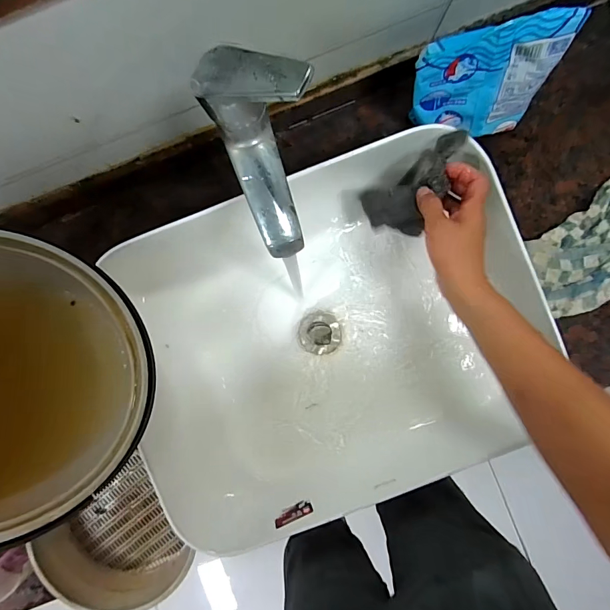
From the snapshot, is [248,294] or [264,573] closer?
[248,294]

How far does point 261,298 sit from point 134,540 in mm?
420

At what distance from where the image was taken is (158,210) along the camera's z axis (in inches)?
22.43

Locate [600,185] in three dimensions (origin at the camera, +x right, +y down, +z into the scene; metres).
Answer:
(0.426, -0.173, 0.569)

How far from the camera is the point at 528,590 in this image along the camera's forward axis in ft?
1.541

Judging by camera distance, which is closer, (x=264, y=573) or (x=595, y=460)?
(x=595, y=460)

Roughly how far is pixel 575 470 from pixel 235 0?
1.837 feet

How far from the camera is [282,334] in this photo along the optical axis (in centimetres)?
53.5

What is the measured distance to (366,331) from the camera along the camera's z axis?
0.534m

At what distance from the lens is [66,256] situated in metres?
0.366

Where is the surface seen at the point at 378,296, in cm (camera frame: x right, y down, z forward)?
(10.1, -1.1, 53.3)

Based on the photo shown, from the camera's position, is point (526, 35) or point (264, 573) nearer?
point (526, 35)

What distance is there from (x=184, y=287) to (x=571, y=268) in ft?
1.774

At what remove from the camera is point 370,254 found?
0.530m

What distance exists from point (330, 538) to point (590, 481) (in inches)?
19.85

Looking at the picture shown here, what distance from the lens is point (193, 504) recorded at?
17.77 inches

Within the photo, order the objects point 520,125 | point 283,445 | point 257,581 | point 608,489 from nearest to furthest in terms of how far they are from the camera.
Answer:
point 608,489
point 283,445
point 520,125
point 257,581

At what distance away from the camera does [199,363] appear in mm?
512

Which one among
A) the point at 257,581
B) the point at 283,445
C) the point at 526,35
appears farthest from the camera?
the point at 257,581

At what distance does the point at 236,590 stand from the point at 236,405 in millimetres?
1262

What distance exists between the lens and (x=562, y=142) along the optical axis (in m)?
0.570

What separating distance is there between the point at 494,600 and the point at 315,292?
1.379 ft

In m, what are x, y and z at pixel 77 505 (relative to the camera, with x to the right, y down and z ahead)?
(-0.191, 0.168, 0.306)
